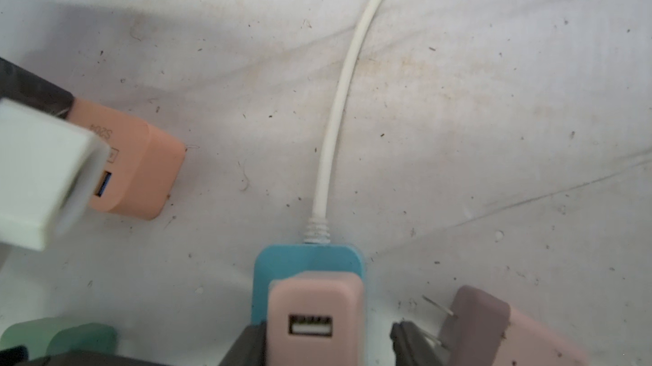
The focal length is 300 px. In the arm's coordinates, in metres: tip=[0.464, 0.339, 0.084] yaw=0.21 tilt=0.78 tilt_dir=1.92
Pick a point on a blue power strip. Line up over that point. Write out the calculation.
Blue power strip: pixel (282, 260)
Spot straight below the gripper: (328, 340)
Offset right in the image ~ -0.025 m
Offset up in the image ~ 0.024 m
Image right, in the arm's axes = (cos(yaw), sin(yaw)) = (cos(0.21), sin(0.21)) = (0.978, 0.208)
Image up, in the arm's axes = (-sin(yaw), cos(yaw)) = (-0.208, 0.978)
Move = offset right * image right + offset up * image up = -0.025 * (0.978, 0.208) + 0.024 * (-0.208, 0.978) = (-0.029, 0.018) m
Target = tip + move = (0.464, 0.339) + (-0.029, 0.018) = (0.435, 0.357) m
Length of the move = sqrt((-0.029)**2 + 0.018**2) = 0.034 m
Already lined up (within 0.02 m)? 0.034 >= 0.02, so no
